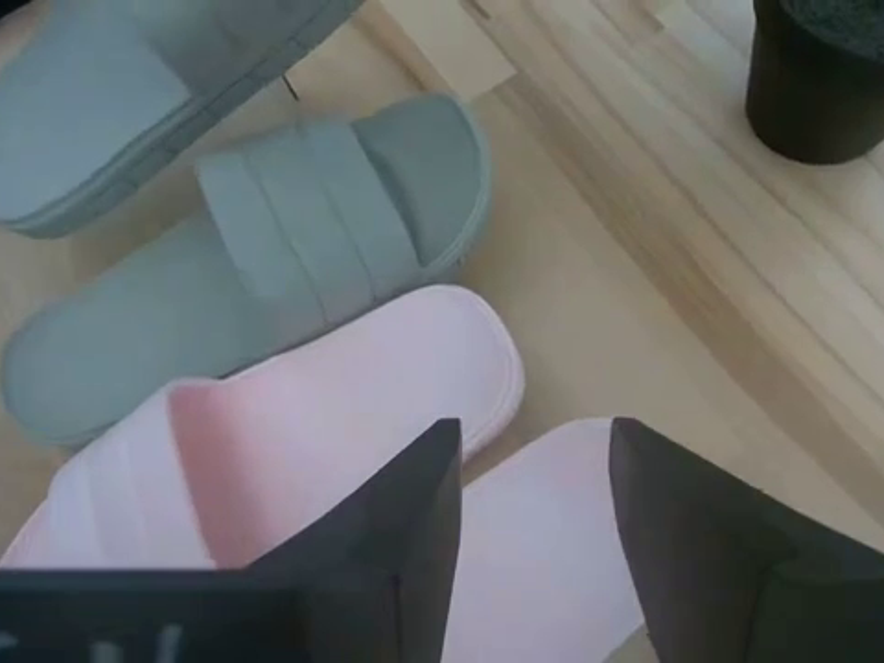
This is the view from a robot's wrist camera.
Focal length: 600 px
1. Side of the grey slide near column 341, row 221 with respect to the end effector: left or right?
left
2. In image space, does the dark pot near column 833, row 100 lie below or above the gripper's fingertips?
Above.
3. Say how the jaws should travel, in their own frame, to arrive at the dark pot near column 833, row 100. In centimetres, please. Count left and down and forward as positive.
[-15.6, -6.2, 21.1]
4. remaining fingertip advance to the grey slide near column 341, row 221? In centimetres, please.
17.0
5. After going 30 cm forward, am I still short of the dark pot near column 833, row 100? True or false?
False.
